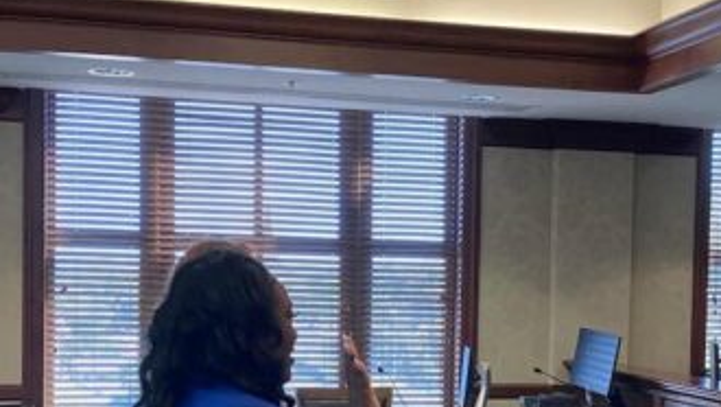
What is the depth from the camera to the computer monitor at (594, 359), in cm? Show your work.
Edge pixels: (601, 329), (585, 397)
Real span across the view ≈ 33.9 cm
Apparent span = sqrt((601 - 585)^2 + (397 - 329)^2) = 70 px
Focal length ≈ 1330 px
Depth = focal length * real span / apparent span = 1330 * 33.9 / 70 = 644.1 cm
